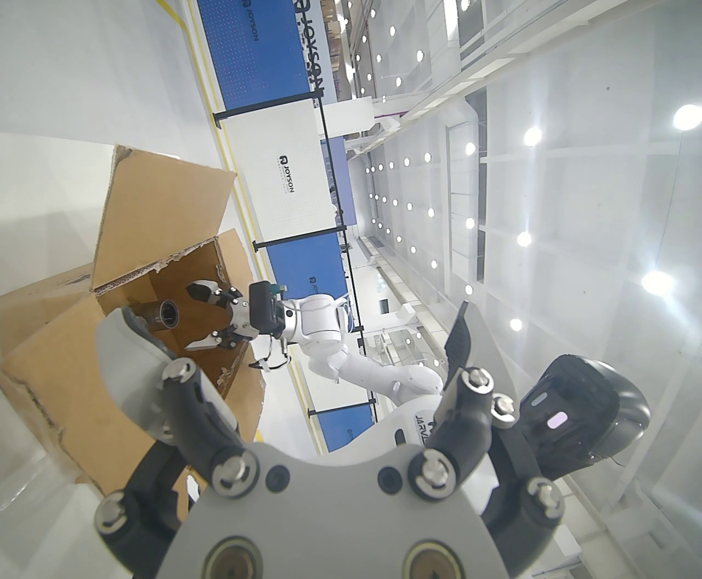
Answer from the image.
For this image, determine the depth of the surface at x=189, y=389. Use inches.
~3.1 in.
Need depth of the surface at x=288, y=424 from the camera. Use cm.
~343.2 cm.
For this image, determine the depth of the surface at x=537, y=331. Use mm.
~5159 mm.
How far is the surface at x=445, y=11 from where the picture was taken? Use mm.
~4538 mm.
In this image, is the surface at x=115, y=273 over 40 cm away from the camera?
No.
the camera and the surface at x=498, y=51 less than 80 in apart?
No.
